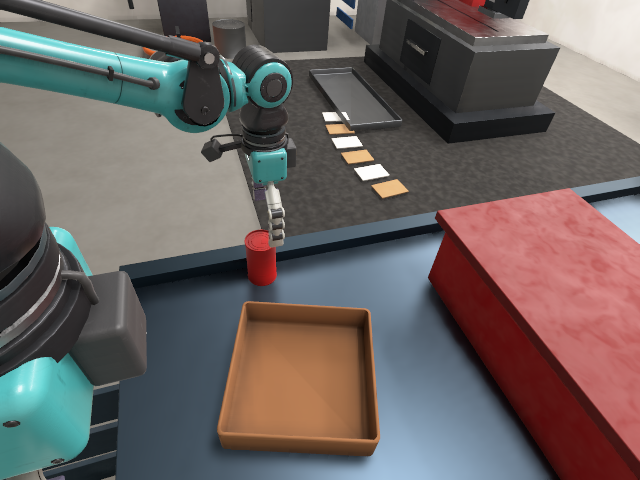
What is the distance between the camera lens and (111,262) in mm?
1957

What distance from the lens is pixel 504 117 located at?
301.6 centimetres

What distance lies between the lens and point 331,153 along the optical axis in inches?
110.23

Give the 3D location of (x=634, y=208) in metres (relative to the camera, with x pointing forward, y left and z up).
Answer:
(1.038, -0.836, 0.084)

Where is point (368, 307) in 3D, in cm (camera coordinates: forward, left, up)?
(75.0, -9.3, -13.0)

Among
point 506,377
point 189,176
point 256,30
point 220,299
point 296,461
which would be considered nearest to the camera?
point 296,461

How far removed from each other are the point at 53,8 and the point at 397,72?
3608 millimetres

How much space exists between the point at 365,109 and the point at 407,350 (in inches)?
114.99

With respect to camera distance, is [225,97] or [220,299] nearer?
[225,97]

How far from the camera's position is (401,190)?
8.204 ft

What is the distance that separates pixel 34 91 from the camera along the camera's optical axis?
3.212 m

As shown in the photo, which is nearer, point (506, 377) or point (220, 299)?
point (506, 377)

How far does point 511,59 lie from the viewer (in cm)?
283.3

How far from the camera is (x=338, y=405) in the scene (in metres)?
0.606

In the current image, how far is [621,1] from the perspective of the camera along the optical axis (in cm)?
429.6

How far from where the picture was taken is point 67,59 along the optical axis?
0.372 m

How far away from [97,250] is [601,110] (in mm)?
4321

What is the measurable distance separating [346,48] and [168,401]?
15.002ft

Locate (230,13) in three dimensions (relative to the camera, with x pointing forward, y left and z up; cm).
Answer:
(495.8, 113.7, 287.6)

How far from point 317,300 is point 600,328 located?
0.452 meters

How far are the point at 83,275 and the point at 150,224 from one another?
7.248 feet

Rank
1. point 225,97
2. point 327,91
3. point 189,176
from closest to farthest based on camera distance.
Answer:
point 225,97
point 189,176
point 327,91

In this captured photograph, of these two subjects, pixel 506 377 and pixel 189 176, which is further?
pixel 189 176
